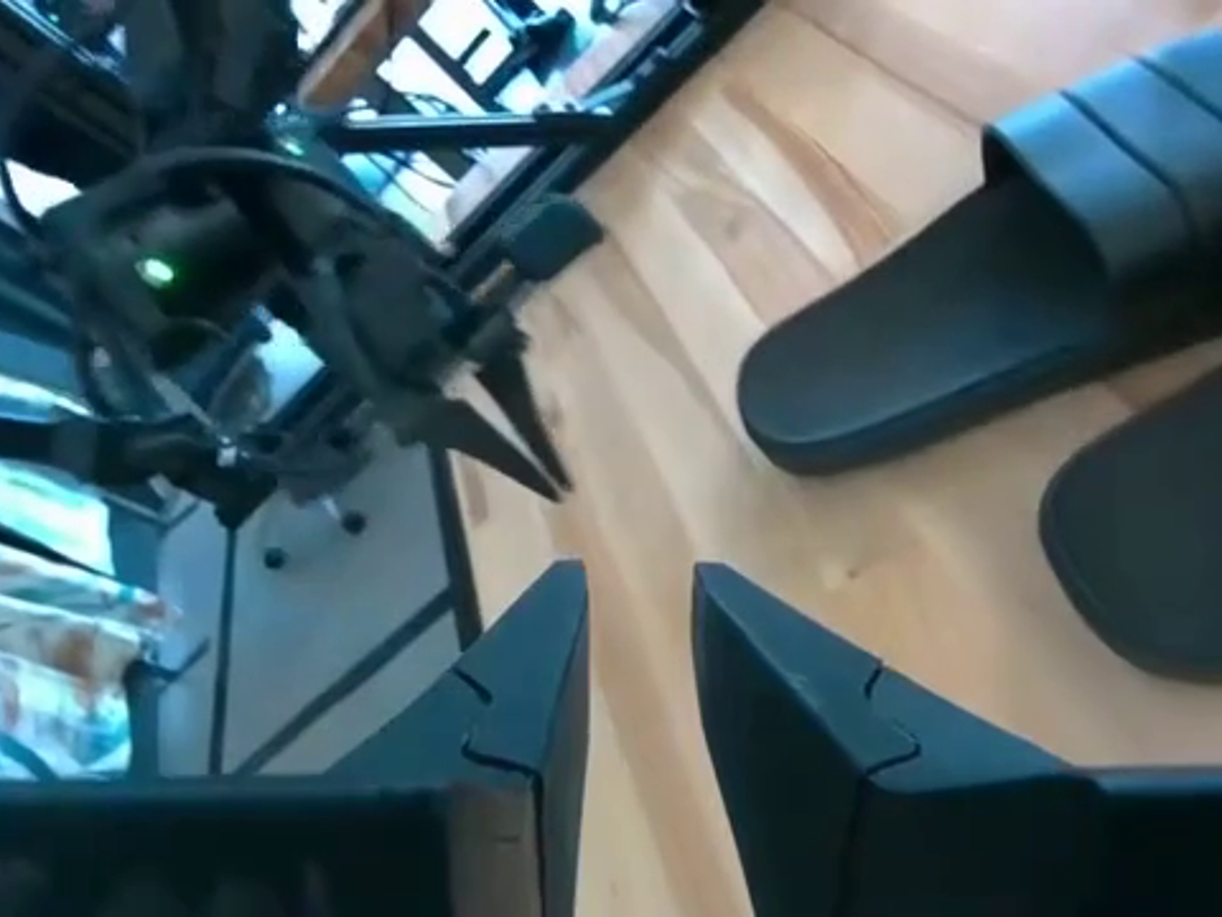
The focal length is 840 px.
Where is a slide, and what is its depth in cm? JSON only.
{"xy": [1185, 199], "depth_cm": 25.5}
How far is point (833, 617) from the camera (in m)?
0.342
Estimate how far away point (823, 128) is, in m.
0.492
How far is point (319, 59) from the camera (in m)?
1.555
